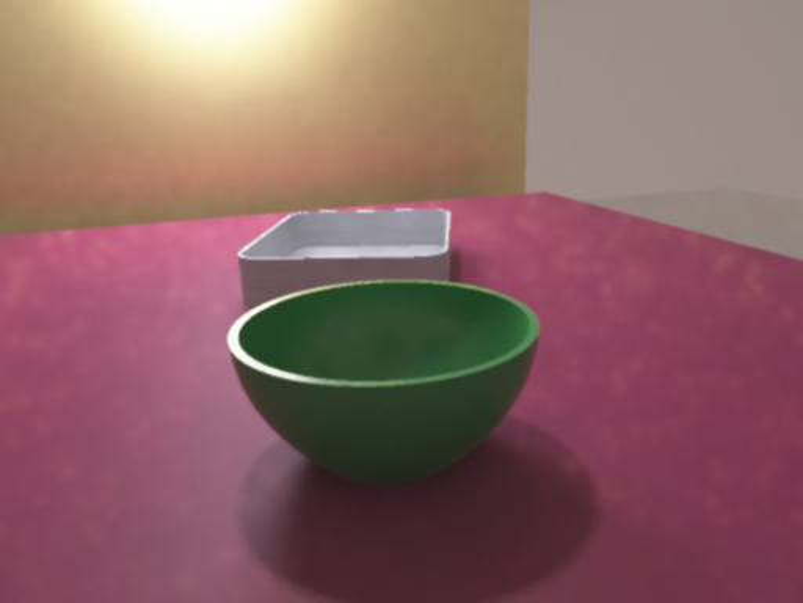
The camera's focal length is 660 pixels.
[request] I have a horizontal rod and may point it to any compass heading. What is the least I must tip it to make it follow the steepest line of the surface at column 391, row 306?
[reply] 77 deg
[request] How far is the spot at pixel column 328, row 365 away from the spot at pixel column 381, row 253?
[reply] 37.6 cm
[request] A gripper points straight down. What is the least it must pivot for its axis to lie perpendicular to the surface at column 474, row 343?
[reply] 65 deg
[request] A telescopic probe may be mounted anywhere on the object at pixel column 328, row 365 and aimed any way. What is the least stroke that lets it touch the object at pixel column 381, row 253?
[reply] 15.6 cm
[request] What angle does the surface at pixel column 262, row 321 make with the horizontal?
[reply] 84 deg
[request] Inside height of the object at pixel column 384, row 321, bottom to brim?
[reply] 6.5 cm
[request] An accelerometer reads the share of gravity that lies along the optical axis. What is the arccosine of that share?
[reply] 72 deg
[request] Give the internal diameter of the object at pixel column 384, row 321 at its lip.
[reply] 14.2 cm
